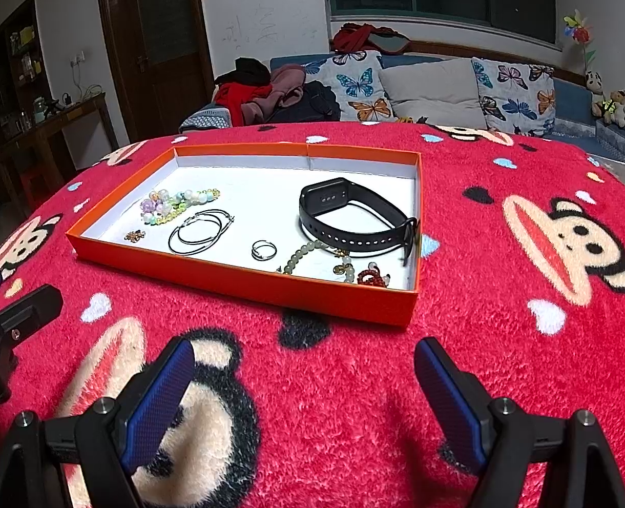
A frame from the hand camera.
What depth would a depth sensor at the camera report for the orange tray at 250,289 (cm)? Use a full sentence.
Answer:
Seen from the camera, the orange tray at 250,289 lies at a depth of 18.4 cm.
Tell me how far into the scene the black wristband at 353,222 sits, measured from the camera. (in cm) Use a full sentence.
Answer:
The distance from the camera to the black wristband at 353,222 is 25.1 cm.
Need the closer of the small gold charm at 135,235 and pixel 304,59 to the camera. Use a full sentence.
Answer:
Of the small gold charm at 135,235 and pixel 304,59, the one in front from the camera's view is the small gold charm at 135,235.
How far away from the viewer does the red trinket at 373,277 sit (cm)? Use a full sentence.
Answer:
The camera depth at the red trinket at 373,277 is 18.8 cm.
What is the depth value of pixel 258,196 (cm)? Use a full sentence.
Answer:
The estimated depth of pixel 258,196 from the camera is 29.5 cm.
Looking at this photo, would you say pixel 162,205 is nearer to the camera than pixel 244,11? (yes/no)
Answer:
Yes
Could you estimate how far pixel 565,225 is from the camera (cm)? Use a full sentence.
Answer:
Pixel 565,225 has a depth from the camera of 23.2 cm.
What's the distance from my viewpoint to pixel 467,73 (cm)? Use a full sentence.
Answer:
From the lens, pixel 467,73 is about 141.1 cm away.
